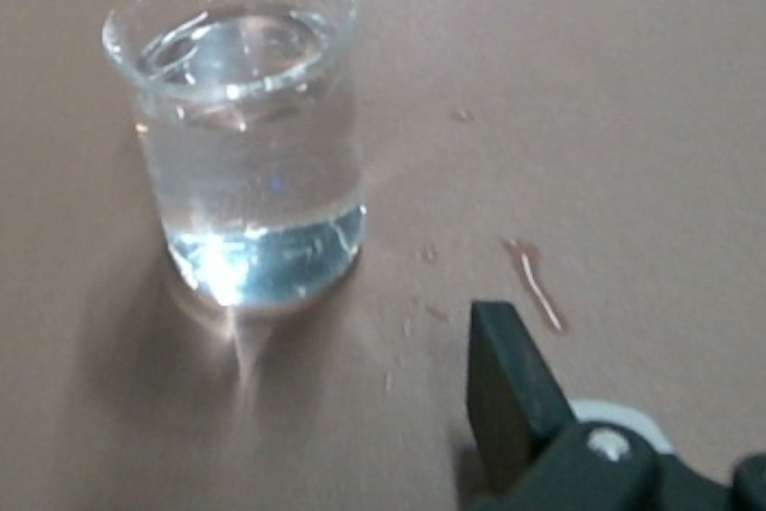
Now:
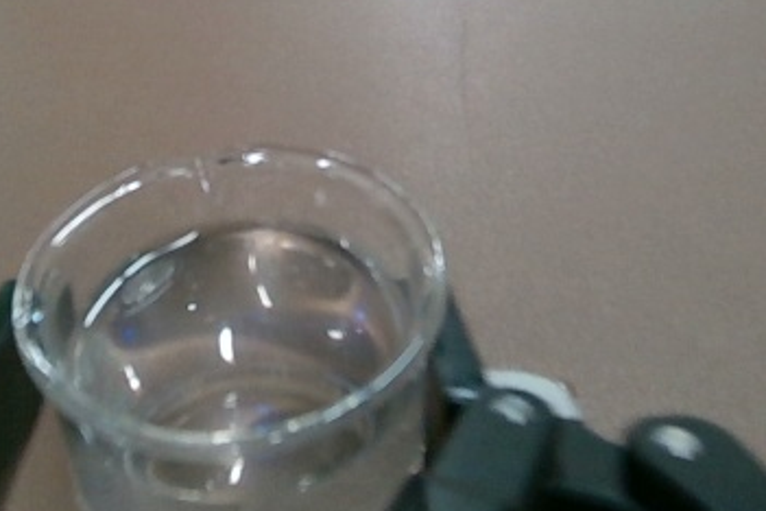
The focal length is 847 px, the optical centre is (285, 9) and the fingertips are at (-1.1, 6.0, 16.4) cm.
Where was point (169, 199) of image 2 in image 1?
out of view
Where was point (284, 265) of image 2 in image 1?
[263, 38]
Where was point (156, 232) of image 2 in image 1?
[178, 16]
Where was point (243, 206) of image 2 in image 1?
out of view
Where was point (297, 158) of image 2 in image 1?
out of view
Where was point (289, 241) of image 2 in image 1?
[264, 21]
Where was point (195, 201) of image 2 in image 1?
out of view
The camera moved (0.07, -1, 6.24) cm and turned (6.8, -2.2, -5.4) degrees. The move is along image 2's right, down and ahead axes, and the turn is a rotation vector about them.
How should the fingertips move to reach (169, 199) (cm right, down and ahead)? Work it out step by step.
In image 1: out of view, so can't triangulate
Depth by eye ≈ 18.5 cm
Right of the camera = (x - centre x) · depth / focal length = (169 - 285) · 18.5 / 847 = -2.5 cm
Down from the camera = (y - centre y) · depth / focal length = (199 - 9) · 18.5 / 847 = 4.1 cm
From the fingertips = (right, down, depth) - fingertips = (-2.5, 4.1, 18.5) - (-1.1, 6.0, 16.4) = (-1.4, -1.9, 2.1) cm
Would the fingertips close on that exact spot? no
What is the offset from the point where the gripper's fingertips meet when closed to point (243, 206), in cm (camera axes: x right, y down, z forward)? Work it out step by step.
In image 1: out of view, so can't triangulate
Depth by eye ≈ 18.3 cm
Right of the camera = (x - centre x) · depth / focal length = (243 - 285) · 18.3 / 847 = -0.9 cm
Down from the camera = (y - centre y) · depth / focal length = (206 - 9) · 18.3 / 847 = 4.3 cm
From the fingertips = (right, down, depth) - fingertips = (-0.9, 4.3, 18.3) - (-1.1, 6.0, 16.4) = (0.2, -1.7, 1.9) cm
Would the fingertips close on that exact spot? no
